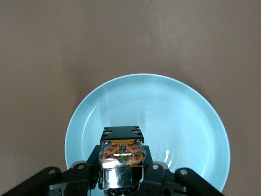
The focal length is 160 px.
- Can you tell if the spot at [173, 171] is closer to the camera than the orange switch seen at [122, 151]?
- no
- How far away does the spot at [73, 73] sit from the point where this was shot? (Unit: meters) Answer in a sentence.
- The depth of the spot at [73, 73] is 0.20m.
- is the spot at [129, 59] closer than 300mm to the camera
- yes
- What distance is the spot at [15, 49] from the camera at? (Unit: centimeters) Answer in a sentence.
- The spot at [15, 49] appears at a camera distance of 20cm.
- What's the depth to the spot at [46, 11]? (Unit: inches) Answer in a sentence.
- In this image, the depth of the spot at [46, 11] is roughly 8in.
